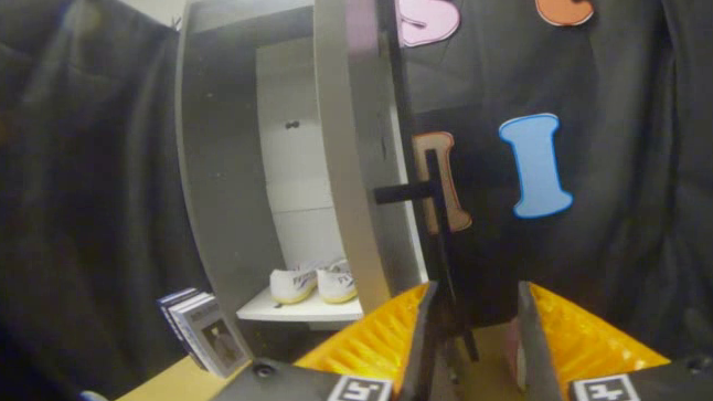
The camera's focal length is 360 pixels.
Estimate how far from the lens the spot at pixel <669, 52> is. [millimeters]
It's roughly 633 millimeters from the lens.

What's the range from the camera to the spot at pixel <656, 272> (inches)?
The camera is 32 inches from the spot at pixel <656, 272>.

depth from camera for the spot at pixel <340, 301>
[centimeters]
62 centimeters.

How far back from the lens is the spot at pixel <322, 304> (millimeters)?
It's 629 millimeters away.

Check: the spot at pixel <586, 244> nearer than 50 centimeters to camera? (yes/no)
No.

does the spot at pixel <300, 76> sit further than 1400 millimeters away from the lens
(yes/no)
No.

